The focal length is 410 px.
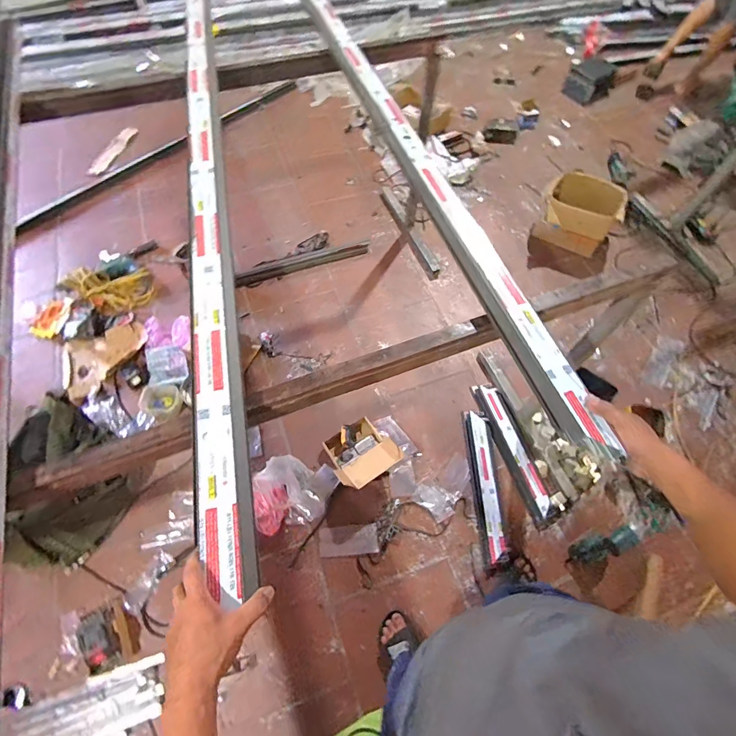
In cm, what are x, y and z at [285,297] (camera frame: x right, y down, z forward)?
(-37.4, -32.1, 184.4)

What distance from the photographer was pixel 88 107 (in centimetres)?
156.9

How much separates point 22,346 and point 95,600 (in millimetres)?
1087

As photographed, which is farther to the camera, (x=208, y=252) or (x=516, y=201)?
(x=516, y=201)

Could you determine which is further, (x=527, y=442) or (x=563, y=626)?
(x=527, y=442)

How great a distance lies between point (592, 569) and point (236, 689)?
3.584 feet

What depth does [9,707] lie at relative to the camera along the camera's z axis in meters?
1.07

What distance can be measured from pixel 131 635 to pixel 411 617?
0.83 metres

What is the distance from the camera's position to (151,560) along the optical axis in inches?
50.74

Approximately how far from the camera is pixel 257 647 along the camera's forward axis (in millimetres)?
1178

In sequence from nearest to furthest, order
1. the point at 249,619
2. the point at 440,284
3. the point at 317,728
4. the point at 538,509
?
the point at 249,619, the point at 317,728, the point at 538,509, the point at 440,284

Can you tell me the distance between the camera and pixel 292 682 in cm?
115.7

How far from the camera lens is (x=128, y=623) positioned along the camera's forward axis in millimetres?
1207

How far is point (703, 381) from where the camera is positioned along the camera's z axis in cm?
169.3

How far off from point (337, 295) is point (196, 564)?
1.52 meters

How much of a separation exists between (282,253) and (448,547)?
1498 millimetres

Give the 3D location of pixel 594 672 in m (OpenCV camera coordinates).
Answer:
(0.155, 0.209, 0.280)

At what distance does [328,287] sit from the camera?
191.6 cm

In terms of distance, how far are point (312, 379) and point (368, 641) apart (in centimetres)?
94.8

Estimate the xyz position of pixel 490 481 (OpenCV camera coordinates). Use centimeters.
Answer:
(42.2, 39.3, 140.4)

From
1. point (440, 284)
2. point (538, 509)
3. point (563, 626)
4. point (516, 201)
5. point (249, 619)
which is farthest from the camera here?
point (516, 201)

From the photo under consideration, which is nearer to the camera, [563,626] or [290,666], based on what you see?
[563,626]

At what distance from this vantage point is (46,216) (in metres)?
2.12
